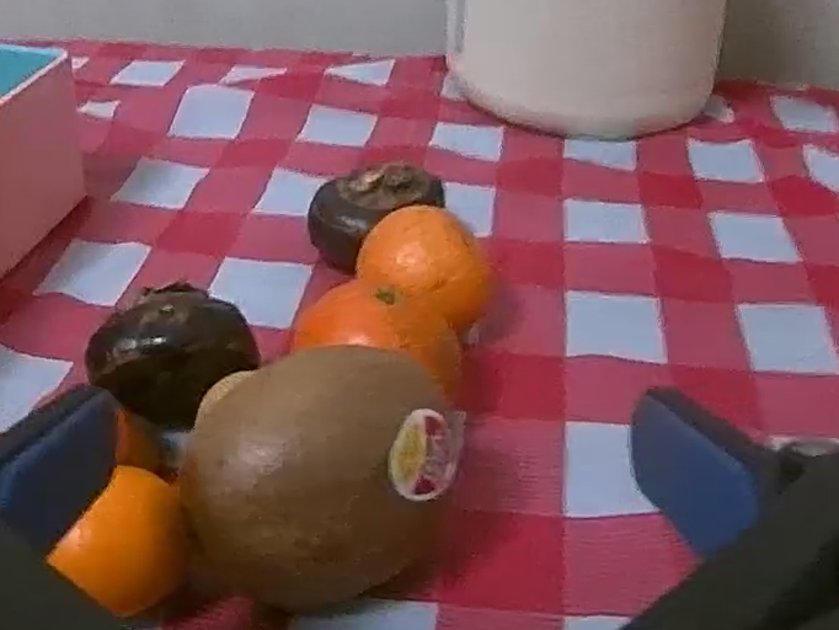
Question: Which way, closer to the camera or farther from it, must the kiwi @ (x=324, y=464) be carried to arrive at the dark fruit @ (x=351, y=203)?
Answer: Farther

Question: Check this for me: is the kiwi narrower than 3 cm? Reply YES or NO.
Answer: NO

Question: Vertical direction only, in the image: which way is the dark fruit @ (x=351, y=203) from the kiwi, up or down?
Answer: Up

